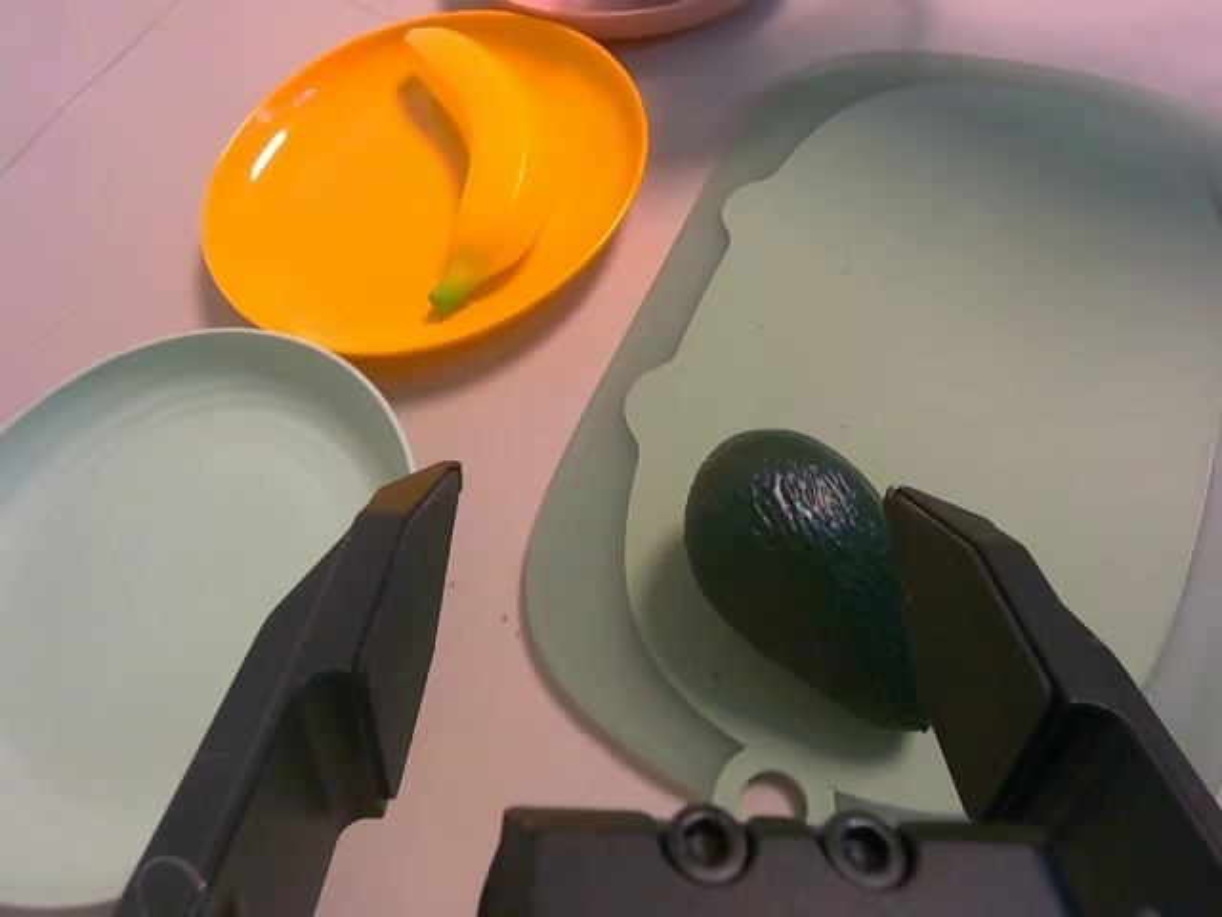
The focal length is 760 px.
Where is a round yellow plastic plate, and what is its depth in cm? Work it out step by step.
Pixel: (337, 182)
Opposite edges: (220, 286), (631, 80)
Size in pixels = √((631 - 220)² + (286 - 80)²) = 460 px
Real size ≈ 20.9 cm
Distance from the camera = focal length · real size / size in pixels = 760 · 20.9 / 460 = 34.5 cm
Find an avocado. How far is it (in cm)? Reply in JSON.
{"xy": [846, 621], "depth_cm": 19.8}
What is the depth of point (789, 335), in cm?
31.1
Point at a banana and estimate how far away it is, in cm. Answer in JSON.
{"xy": [499, 218], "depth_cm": 32.9}
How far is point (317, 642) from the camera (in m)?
0.08
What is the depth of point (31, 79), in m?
0.45
